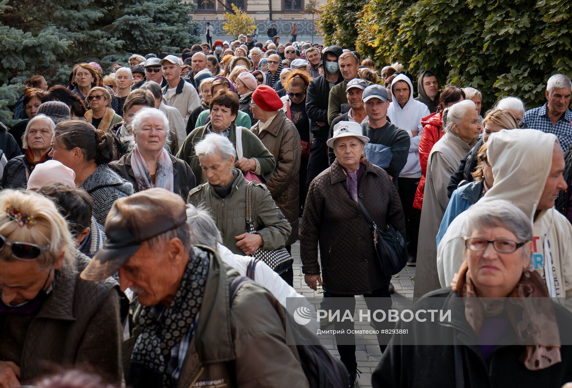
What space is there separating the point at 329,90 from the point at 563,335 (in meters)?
7.06

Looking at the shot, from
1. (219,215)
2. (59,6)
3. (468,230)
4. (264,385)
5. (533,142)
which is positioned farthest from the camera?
(59,6)

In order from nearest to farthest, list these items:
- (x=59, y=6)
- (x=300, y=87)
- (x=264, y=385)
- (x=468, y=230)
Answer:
(x=264, y=385) → (x=468, y=230) → (x=300, y=87) → (x=59, y=6)

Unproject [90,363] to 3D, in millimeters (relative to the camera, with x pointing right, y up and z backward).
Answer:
(-777, -675, -2490)

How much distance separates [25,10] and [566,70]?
9.64 meters

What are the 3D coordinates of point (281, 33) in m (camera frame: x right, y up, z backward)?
(-0.37, 12.57, -49.09)

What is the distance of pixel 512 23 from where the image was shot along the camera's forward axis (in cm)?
810

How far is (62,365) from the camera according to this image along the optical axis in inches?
96.3

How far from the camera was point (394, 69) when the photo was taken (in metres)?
10.1

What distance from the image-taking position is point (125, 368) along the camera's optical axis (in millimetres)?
2543

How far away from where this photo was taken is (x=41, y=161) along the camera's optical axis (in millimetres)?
5539

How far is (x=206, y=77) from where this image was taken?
11008 mm

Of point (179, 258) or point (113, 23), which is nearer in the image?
point (179, 258)

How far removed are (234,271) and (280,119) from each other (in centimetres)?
465

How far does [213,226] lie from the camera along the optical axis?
10.5ft

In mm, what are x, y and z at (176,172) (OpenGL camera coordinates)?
(-926, 179, -5277)

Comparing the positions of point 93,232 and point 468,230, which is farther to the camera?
point 93,232

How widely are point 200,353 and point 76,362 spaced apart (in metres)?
0.63

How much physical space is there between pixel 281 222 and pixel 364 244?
2.21ft

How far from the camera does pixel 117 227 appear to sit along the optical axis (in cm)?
221

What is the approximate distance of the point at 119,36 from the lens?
15.7 metres

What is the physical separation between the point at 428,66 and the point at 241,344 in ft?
27.8

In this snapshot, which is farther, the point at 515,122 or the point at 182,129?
the point at 182,129
